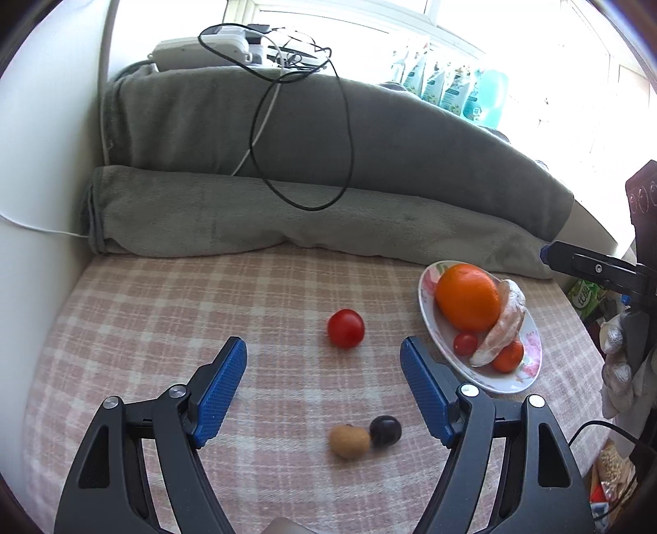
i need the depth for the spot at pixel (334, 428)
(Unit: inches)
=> 5.8 inches
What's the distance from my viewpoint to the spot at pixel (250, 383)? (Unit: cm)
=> 17.4 centimeters
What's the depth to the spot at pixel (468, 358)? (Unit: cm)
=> 21.0 centimeters
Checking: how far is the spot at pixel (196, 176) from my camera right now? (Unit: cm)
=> 24.9 centimeters
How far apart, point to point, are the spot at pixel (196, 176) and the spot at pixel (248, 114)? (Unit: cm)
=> 9.2 centimeters
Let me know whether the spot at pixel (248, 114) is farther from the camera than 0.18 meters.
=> yes
